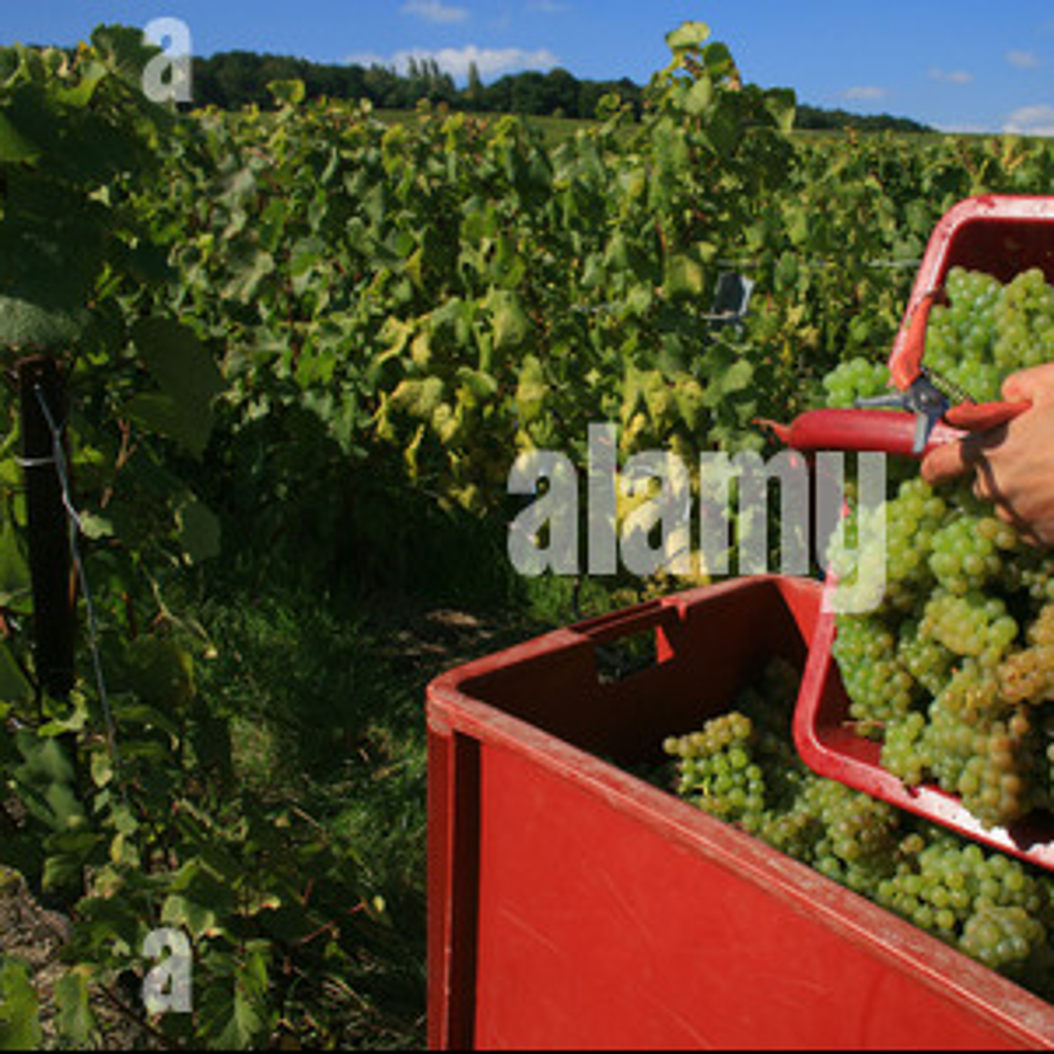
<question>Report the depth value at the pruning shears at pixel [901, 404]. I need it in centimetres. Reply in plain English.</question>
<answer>63.0 cm or so.</answer>
